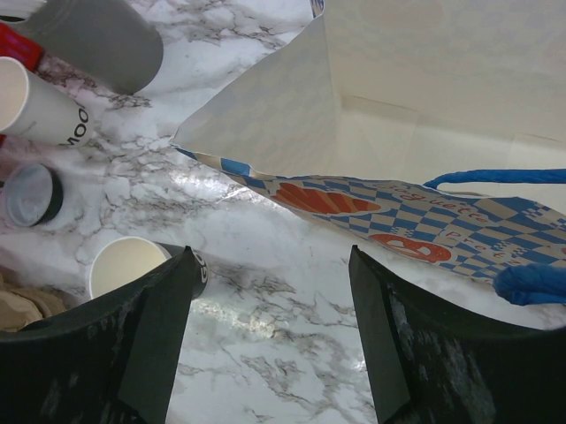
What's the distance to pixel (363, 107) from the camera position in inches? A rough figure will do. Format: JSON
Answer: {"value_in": 15}
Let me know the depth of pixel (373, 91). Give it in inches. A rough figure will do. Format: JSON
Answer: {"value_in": 14}
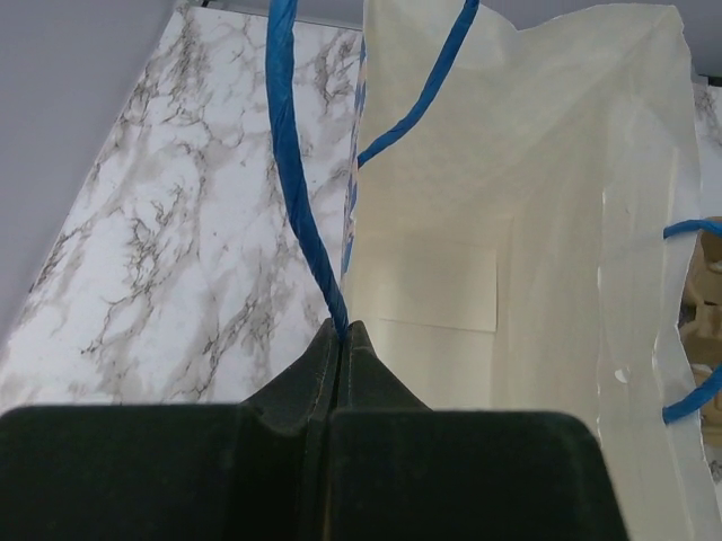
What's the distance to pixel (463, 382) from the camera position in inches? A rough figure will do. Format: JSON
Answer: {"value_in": 15}
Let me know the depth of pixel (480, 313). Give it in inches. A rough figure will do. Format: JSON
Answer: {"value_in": 16}
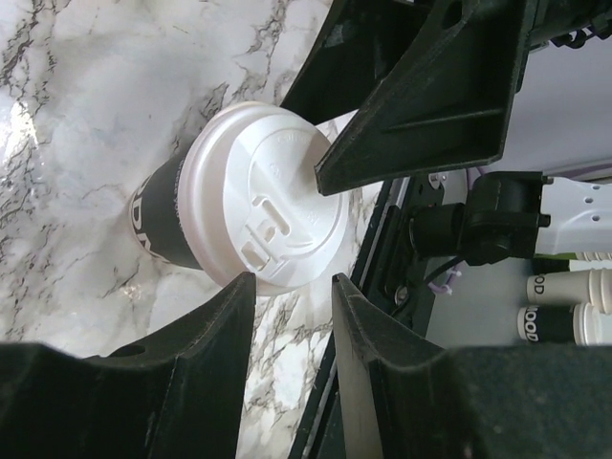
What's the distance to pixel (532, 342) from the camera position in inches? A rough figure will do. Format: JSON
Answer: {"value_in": 28}
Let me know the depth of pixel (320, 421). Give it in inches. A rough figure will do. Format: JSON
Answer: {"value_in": 14}
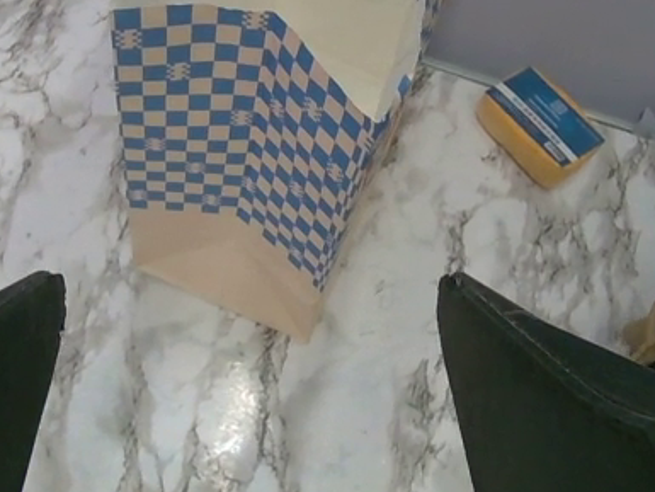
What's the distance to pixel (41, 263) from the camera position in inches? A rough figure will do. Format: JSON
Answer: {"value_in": 20}
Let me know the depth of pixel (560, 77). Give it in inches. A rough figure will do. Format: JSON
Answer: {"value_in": 28}
